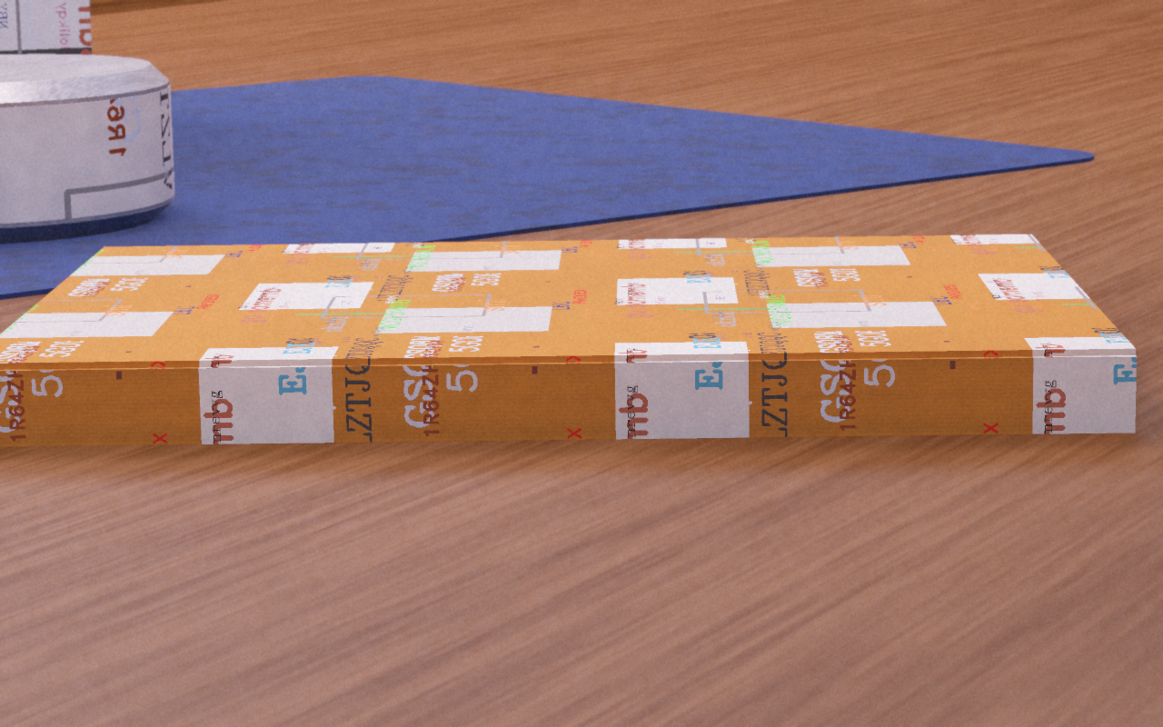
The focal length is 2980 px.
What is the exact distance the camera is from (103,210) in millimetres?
655

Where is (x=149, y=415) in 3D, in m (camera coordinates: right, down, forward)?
(-0.065, 0.008, 0.446)

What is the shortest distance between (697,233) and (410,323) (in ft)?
0.626

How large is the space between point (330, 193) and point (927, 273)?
0.801ft

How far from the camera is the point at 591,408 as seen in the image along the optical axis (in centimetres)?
44.4

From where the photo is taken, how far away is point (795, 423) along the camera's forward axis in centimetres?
44.4

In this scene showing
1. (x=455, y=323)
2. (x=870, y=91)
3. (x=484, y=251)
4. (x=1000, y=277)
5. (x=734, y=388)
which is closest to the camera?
(x=734, y=388)

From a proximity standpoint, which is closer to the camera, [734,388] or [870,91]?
[734,388]

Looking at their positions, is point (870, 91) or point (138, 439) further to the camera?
point (870, 91)

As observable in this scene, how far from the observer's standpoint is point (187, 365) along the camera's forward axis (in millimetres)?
445

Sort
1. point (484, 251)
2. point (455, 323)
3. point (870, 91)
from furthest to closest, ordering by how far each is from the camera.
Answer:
1. point (870, 91)
2. point (484, 251)
3. point (455, 323)

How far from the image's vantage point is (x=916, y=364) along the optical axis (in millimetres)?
442

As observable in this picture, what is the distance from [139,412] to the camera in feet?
1.463

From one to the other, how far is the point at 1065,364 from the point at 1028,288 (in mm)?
57

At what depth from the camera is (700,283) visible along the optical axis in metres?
0.509

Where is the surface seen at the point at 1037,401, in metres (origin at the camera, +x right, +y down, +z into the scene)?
(0.068, 0.006, 0.443)

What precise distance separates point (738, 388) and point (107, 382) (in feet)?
0.308

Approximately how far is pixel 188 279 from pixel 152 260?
0.025 meters

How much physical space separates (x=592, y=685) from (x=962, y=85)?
0.679 m

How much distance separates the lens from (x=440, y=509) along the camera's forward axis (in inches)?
15.87

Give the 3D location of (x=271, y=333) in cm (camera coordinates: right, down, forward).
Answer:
(-4.9, -0.5, 46.7)

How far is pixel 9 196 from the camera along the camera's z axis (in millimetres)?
643

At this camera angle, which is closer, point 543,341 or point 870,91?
point 543,341
